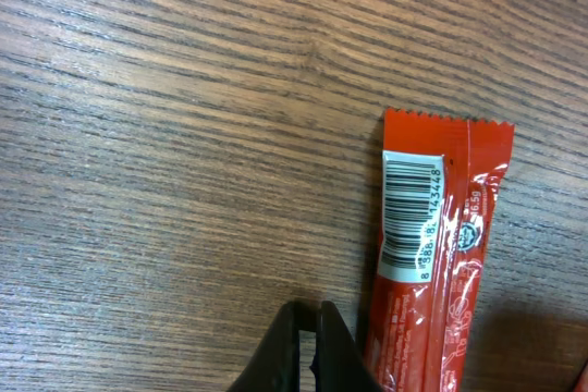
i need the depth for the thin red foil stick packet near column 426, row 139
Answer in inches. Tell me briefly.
Approximately 3.3 inches.
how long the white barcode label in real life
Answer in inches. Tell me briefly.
I'd put the white barcode label at 1.2 inches.
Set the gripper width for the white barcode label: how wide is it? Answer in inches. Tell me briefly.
It's about 0.5 inches across.
